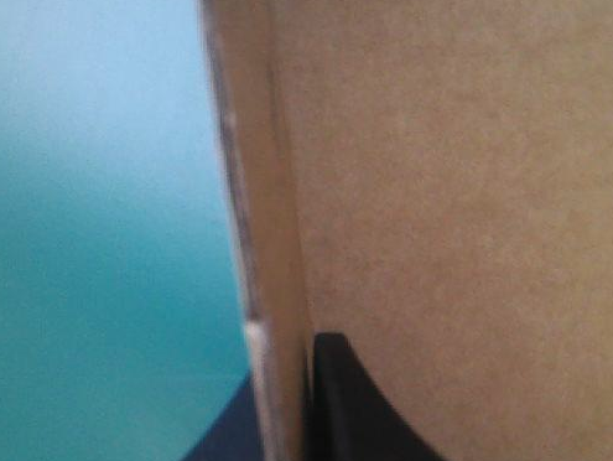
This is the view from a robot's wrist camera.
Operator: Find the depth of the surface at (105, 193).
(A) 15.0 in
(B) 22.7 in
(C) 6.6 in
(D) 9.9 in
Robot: A
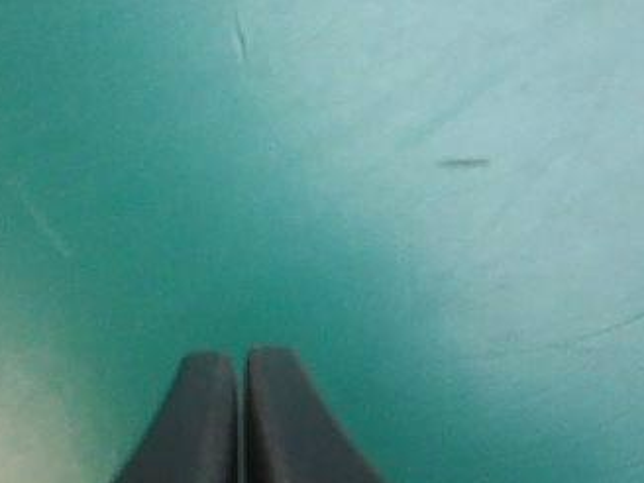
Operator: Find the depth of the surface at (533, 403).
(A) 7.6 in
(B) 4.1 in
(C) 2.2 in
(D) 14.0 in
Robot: A
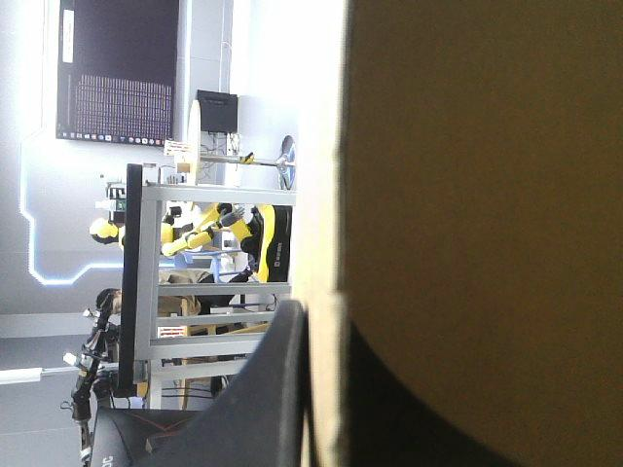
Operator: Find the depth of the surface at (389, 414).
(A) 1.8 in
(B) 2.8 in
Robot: B
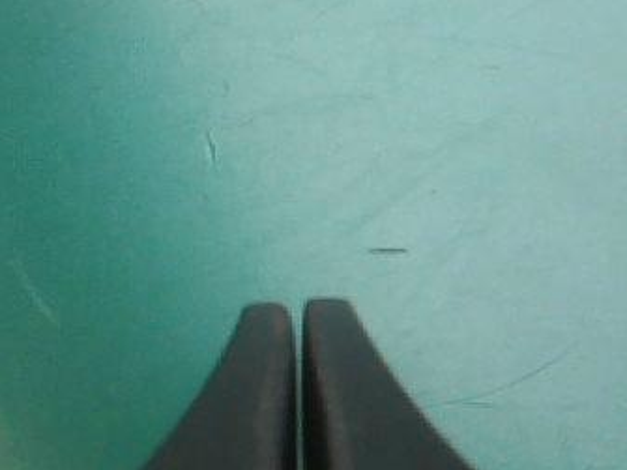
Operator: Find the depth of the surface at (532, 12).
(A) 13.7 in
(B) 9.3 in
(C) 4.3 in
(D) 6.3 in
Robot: B
